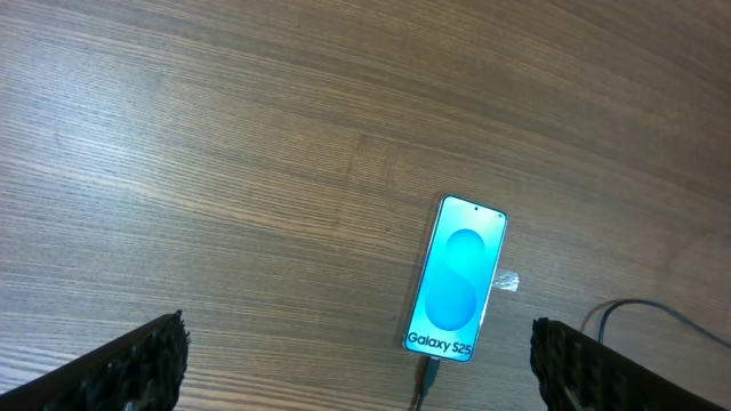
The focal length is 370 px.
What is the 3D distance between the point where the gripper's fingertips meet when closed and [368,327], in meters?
0.24

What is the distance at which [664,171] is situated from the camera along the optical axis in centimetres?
41.6

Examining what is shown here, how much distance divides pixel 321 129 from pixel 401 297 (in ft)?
0.55

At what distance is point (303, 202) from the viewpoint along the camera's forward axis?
0.32 metres

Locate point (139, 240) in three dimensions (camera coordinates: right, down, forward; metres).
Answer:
(-0.176, 0.026, 0.286)

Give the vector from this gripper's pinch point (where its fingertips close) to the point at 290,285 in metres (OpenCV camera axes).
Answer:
(-0.063, 0.033, 0.218)

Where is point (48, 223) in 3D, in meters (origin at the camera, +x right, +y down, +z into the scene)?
(-0.235, 0.012, 0.271)

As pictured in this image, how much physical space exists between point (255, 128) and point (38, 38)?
0.17 meters

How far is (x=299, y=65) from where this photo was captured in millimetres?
318

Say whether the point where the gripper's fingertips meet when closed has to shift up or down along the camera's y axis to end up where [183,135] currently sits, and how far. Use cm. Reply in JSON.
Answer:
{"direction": "up", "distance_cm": 9.1}

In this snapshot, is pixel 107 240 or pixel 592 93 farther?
pixel 592 93

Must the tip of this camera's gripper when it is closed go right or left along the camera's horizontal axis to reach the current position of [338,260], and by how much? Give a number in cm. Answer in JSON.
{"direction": "left", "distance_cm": 2.3}

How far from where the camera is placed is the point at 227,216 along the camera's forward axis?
11.89 inches

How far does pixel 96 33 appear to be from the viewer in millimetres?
281

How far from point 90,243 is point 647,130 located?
551mm

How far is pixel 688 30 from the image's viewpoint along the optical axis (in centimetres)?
42.7

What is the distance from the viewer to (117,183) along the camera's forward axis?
28.3 cm

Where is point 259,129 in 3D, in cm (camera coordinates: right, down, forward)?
(-8.9, -6.4, 30.9)

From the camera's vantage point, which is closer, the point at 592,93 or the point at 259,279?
the point at 259,279

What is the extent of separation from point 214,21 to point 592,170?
0.39 meters

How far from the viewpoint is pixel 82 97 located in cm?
27.8

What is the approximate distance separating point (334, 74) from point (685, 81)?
41.3 centimetres

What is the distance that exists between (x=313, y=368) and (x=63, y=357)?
0.19 metres

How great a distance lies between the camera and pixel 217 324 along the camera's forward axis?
0.978 feet

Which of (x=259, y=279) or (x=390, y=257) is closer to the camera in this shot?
(x=259, y=279)
